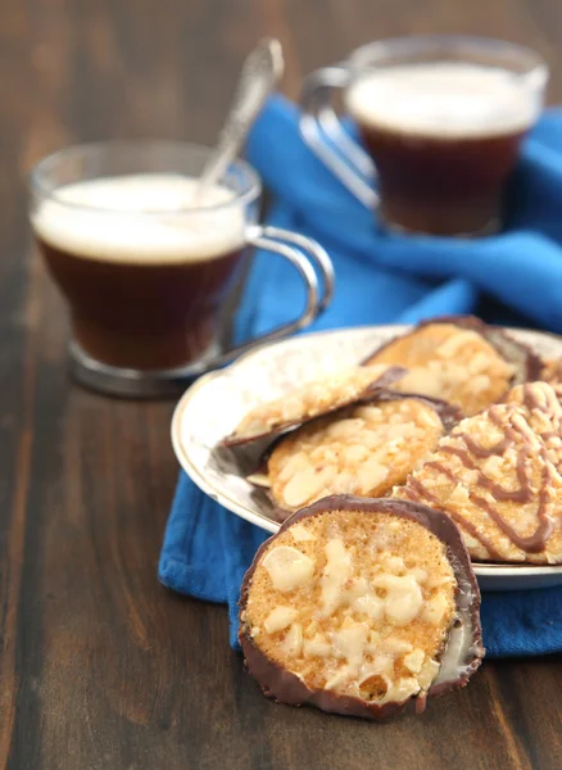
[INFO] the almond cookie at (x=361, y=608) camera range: 47.8 cm
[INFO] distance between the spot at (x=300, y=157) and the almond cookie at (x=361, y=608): 35.2 cm
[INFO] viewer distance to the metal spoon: 66.2 cm
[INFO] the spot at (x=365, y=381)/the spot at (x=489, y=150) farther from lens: The spot at (x=489, y=150)
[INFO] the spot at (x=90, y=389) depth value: 63.9 cm
